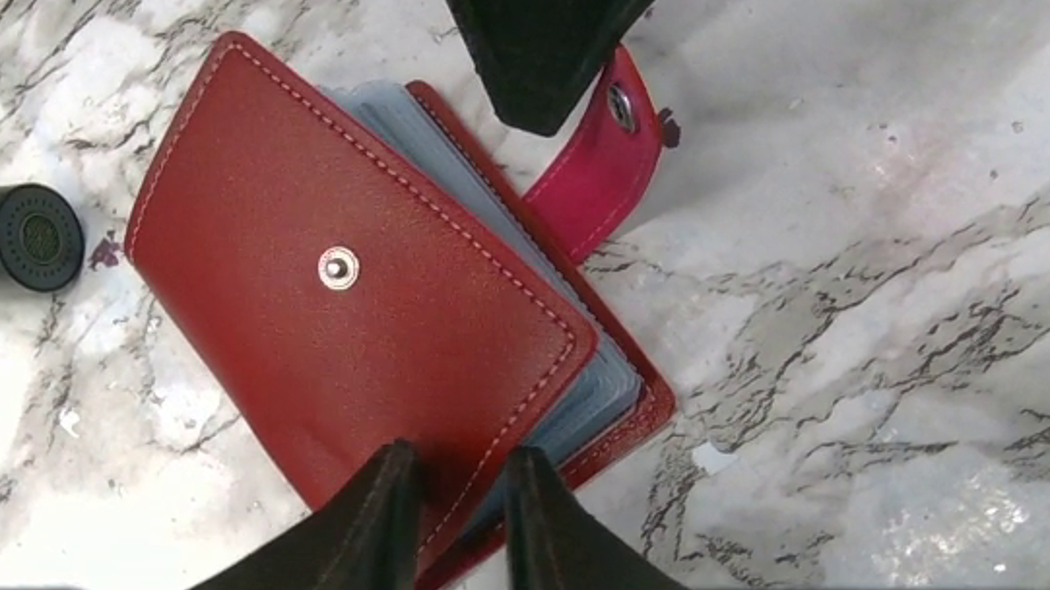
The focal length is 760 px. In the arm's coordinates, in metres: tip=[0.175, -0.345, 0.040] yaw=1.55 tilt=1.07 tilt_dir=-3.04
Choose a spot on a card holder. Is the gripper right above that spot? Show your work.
Card holder: pixel (433, 340)
Where the gripper would land: (463, 464)
Error right in the picture: about -0.003 m
Error up in the picture: about 0.023 m
Picture right, in the arm's axes = (cos(yaw), sin(yaw)) = (cos(1.55), sin(1.55)) = (0.021, 1.000)
Picture up, in the arm's axes = (-sin(yaw), cos(yaw)) = (-1.000, 0.021)
Move = error right * picture right + error up * picture up = -0.003 * (0.021, 1.000) + 0.023 * (-1.000, 0.021) = (-0.023, -0.003) m
Goal = tip + move = (0.175, -0.345) + (-0.023, -0.003) = (0.152, -0.348) m
Length of the move = sqrt((-0.023)^2 + (-0.003)^2) = 0.023 m
Lined up (within 0.02 m)? 0.023 >= 0.02, so no
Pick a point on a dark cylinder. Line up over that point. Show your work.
Dark cylinder: pixel (18, 231)
Where the gripper would land: (463, 464)
Error right in the picture: about -0.117 m
Error up in the picture: about 0.059 m
Picture right, in the arm's axes = (cos(yaw), sin(yaw)) = (cos(1.55), sin(1.55)) = (0.021, 1.000)
Picture up, in the arm's axes = (-sin(yaw), cos(yaw)) = (-1.000, 0.021)
Move = error right * picture right + error up * picture up = -0.117 * (0.021, 1.000) + 0.059 * (-1.000, 0.021) = (-0.061, -0.116) m
Goal = tip + move = (0.175, -0.345) + (-0.061, -0.116) = (0.114, -0.461) m
Length of the move = sqrt((-0.061)^2 + (-0.116)^2) = 0.131 m
Lined up before the move (within 0.02 m)? 0.131 >= 0.02, so no
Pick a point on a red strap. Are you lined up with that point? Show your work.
Red strap: pixel (596, 179)
Where the gripper would land: (463, 464)
Error right in the picture: about 0.027 m
Error up in the picture: about 0.064 m
Picture right, in the arm's axes = (cos(yaw), sin(yaw)) = (cos(1.55), sin(1.55)) = (0.021, 1.000)
Picture up, in the arm's axes = (-sin(yaw), cos(yaw)) = (-1.000, 0.021)
Move = error right * picture right + error up * picture up = 0.027 * (0.021, 1.000) + 0.064 * (-1.000, 0.021) = (-0.063, 0.028) m
Goal = tip + move = (0.175, -0.345) + (-0.063, 0.028) = (0.112, -0.317) m
Length of the move = sqrt((-0.063)^2 + 0.028^2) = 0.069 m
Lined up (within 0.02 m)? 0.069 >= 0.02, so no
